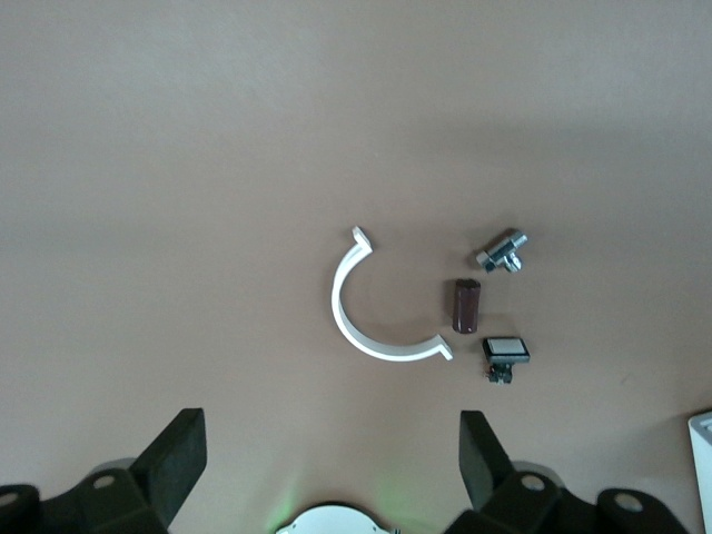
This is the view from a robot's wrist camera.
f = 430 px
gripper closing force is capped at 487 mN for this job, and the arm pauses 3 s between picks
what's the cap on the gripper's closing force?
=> 487 mN
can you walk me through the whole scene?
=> a few small parts lie on a plain beige-grey surface: a white curved piece, a dark brown cylinder, a shiny metal fitting and a small black part with a grey top. two black gripper fingers reach in from the bottom corners, with a rounded white thing and a bit of green glow between them. part of another white object shows at the right edge.
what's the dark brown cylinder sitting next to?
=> it's next to the open side of the white c-shaped piece, between the shiny metal fitting and the small black part with a grey top.
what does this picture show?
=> a view past two black gripper fingers of a handful of small parts spread out on a plain beige-grey surface.
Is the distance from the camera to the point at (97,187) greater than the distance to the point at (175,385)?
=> no
